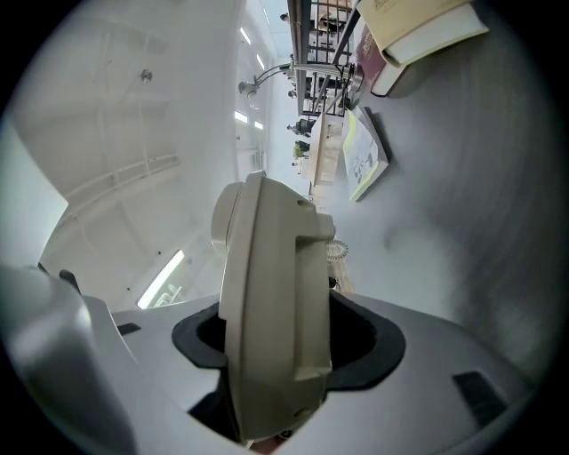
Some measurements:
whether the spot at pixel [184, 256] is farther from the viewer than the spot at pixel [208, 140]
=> yes
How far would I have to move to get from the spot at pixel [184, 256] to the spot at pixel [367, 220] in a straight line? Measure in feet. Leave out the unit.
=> 10.6
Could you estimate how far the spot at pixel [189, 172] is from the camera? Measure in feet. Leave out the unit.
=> 7.9
